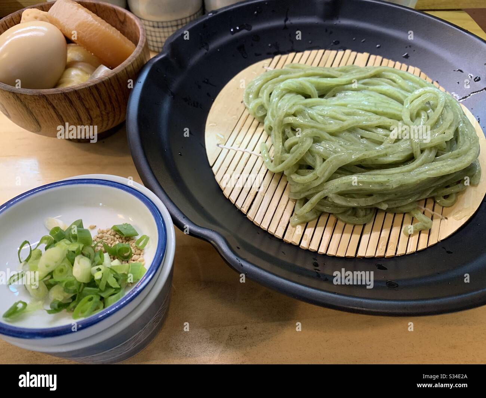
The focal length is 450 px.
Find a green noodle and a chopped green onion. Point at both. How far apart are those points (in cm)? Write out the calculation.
Green noodle: pixel (362, 140), depth ≈ 30.8 cm
Chopped green onion: pixel (77, 270), depth ≈ 22.0 cm
Offset in the image plane ≈ 17.9 cm
Depth offset = 30.8 − 22.0 = 8.8 cm
Straight-line distance = √(offset in the image plane² + depth offset²) = √(17.9² + 8.8²) = 19.9 cm
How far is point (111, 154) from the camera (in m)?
0.343
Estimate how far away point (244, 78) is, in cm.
36.5
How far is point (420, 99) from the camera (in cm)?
30.9
